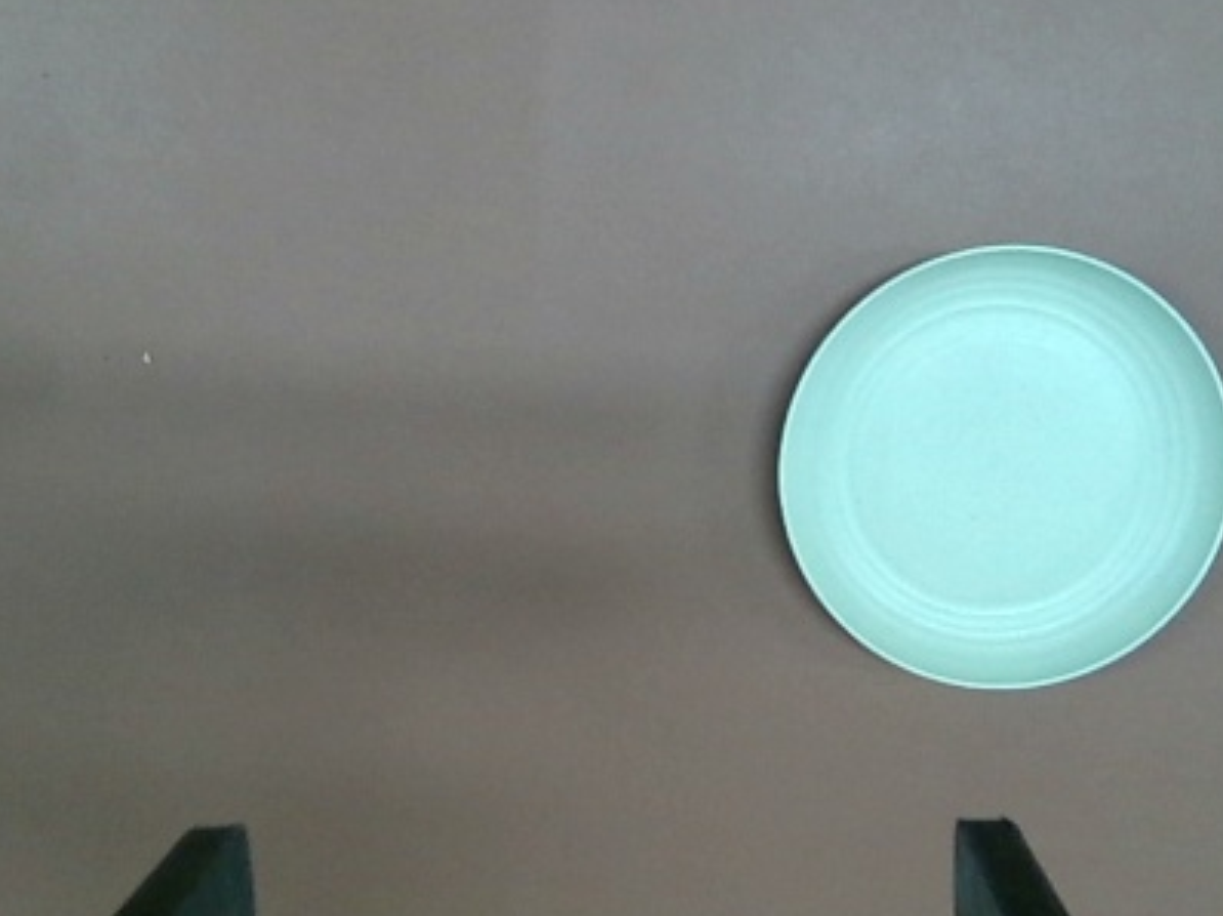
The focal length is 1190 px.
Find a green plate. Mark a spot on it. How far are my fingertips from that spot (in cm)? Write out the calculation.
Where the fingertips would meet: pixel (605, 843), depth ≈ 16.4 cm
Green plate: pixel (1006, 450), depth ≈ 61.0 cm
Forward = object depth − fingertip depth = 61.0 − 16.4 = 44.6 cm
Right of the fingertips ≈ 17.6 cm
Down from the fingertips ≈ -3.9 cm
Distance = √(forward² + right² + down²) = √(44.6² + 17.6² + (-3.9)²) = 48.1 cm
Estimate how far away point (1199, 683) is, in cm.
62.5
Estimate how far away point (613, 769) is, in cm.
65.0
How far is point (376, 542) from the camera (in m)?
0.638
